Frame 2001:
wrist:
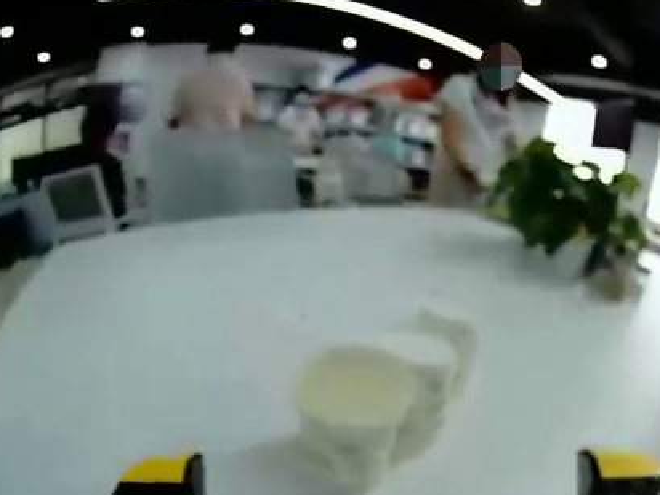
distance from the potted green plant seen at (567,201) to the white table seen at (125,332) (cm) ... 76.1
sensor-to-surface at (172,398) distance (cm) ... 26.9
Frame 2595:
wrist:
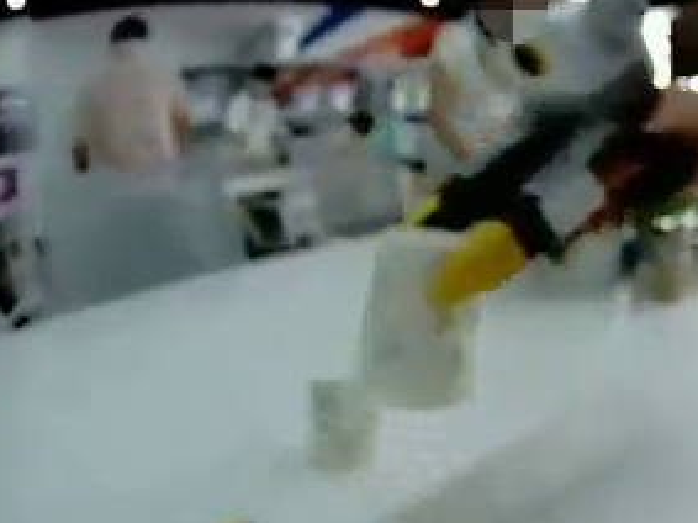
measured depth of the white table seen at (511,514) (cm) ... 33.7
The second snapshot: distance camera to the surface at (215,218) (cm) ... 117.2
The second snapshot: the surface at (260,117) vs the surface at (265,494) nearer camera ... surface at (265,494)
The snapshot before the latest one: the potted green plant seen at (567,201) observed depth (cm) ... 54.6
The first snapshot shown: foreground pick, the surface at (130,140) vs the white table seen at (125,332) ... white table seen at (125,332)
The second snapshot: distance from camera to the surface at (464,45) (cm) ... 153.3
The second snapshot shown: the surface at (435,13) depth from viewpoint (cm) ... 598.6
